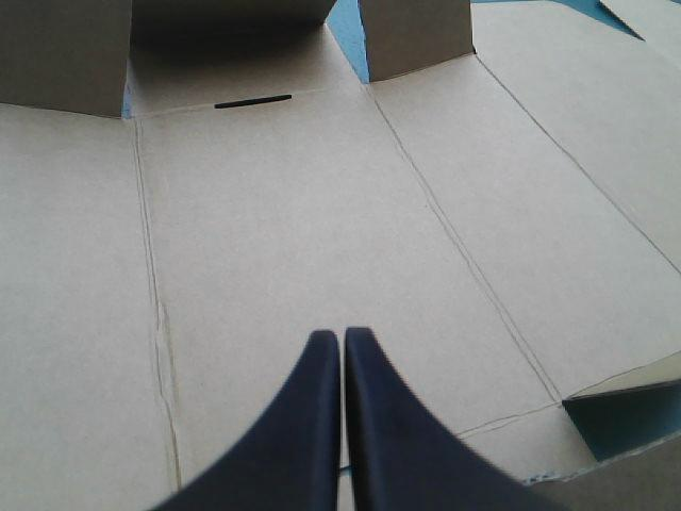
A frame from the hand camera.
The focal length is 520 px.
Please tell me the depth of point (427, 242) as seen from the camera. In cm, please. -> About 32.4 centimeters.
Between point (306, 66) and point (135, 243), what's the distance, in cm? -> About 22.4 centimeters.
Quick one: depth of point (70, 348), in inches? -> About 10.6 inches.
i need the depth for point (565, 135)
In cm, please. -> About 39.9 centimeters.
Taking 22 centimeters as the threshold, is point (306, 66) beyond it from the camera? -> Yep.
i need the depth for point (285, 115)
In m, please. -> About 0.407 meters.
